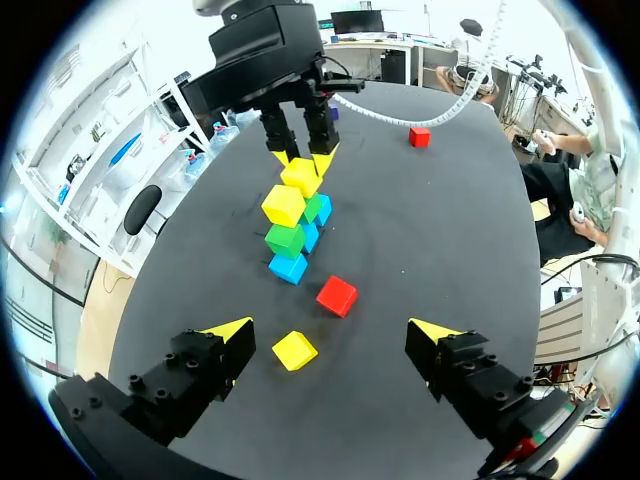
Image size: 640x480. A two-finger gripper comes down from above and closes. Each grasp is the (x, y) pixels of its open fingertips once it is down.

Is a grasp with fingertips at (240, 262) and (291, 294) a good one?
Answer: No

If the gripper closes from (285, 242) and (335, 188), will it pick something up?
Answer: No

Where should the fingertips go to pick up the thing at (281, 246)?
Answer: [[266, 228], [315, 179]]

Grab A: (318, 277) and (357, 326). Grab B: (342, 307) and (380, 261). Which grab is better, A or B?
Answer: A

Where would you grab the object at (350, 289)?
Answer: [[319, 287], [359, 312]]

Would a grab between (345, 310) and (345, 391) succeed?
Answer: No

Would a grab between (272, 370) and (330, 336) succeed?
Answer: Yes

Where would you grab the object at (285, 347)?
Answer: [[280, 365], [317, 336]]

